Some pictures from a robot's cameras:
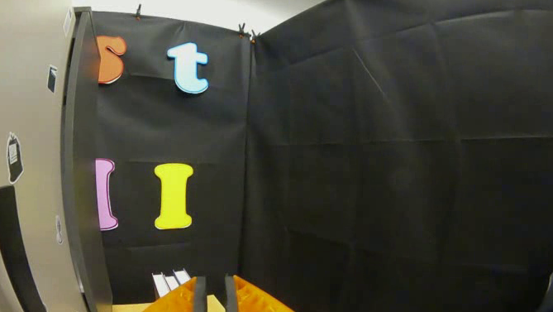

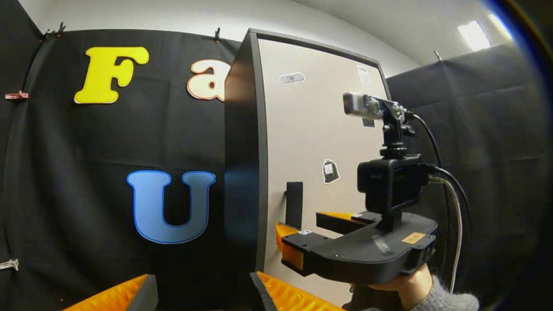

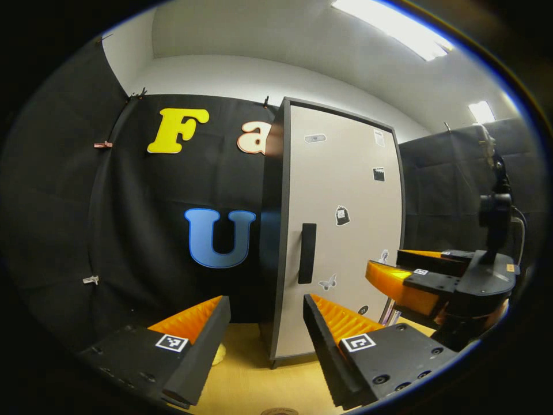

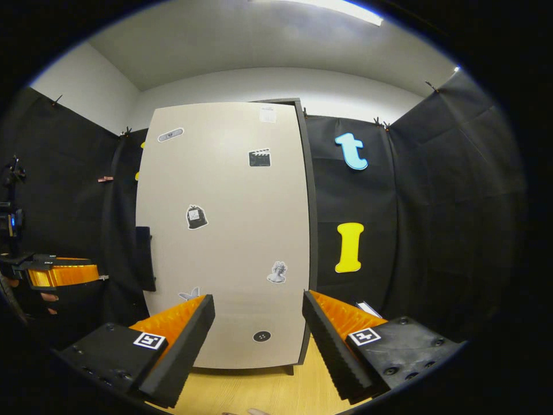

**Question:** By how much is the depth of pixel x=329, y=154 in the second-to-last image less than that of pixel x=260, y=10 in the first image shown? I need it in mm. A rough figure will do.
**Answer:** 1385

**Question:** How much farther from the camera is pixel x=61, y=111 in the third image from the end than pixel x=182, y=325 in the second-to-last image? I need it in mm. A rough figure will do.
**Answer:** 461

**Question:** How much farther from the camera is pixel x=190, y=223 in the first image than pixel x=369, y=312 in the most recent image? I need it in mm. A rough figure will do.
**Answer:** 608

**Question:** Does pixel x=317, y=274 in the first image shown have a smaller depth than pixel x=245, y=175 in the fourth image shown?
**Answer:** No

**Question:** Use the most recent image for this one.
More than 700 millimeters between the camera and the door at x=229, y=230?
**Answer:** No

